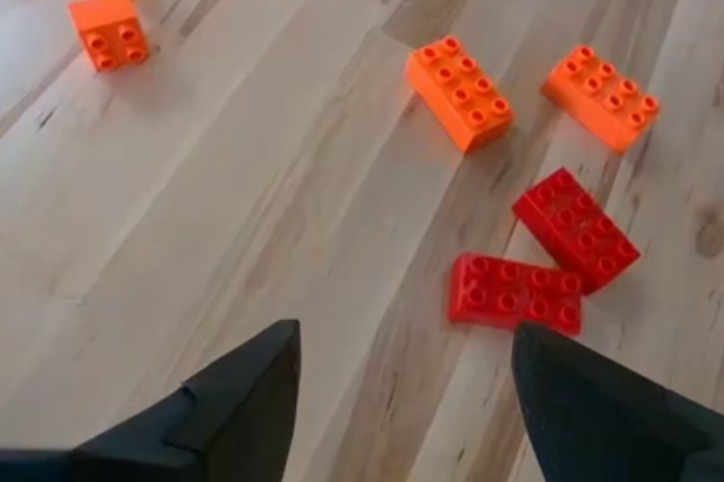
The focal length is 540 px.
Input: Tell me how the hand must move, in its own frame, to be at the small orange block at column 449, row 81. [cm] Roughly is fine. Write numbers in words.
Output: right by four centimetres / up by four centimetres / forward by twenty-three centimetres
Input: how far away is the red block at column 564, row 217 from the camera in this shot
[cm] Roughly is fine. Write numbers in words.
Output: twenty-nine centimetres
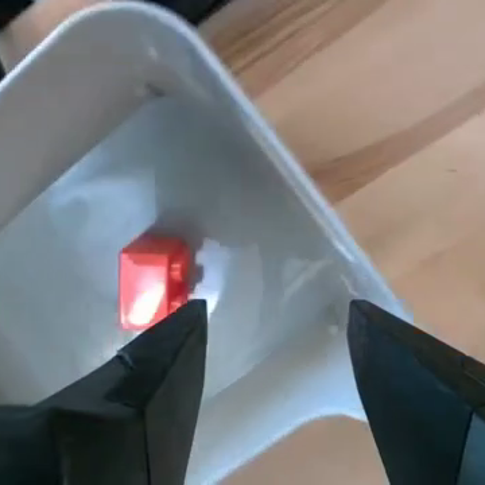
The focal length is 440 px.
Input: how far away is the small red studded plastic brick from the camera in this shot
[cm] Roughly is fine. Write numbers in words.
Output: seventeen centimetres
